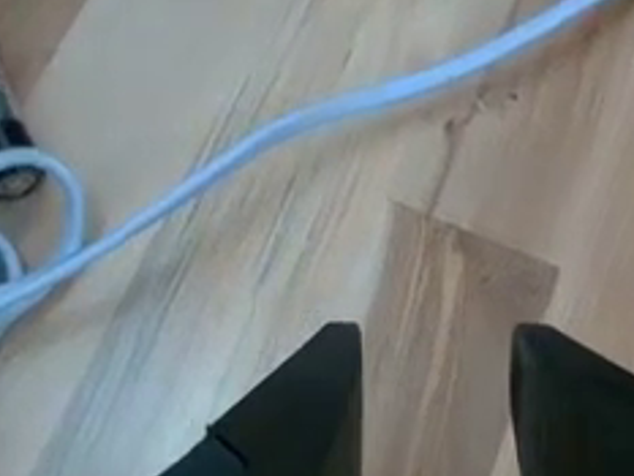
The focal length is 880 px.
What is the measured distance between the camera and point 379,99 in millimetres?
202

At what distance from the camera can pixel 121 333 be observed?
195mm

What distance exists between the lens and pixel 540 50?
219 millimetres

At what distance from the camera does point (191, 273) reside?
0.199 meters

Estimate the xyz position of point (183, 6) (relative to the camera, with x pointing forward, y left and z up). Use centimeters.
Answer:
(22.1, 3.3, 5.8)

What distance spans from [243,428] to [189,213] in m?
0.130

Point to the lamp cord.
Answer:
(287, 131)

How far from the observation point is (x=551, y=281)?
19.9cm

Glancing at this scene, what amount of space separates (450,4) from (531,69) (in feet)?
0.088

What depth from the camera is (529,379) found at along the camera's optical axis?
0.305 feet

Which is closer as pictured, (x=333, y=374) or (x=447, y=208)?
(x=333, y=374)

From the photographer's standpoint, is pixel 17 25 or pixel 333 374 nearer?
pixel 333 374

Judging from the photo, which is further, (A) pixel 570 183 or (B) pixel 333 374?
(A) pixel 570 183

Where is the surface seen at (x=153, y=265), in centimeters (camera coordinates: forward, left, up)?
(20.0, 3.6, -0.6)

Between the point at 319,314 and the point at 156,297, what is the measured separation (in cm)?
3.6

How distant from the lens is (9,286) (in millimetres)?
178

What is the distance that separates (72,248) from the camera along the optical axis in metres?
0.192

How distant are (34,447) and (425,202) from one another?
0.101m
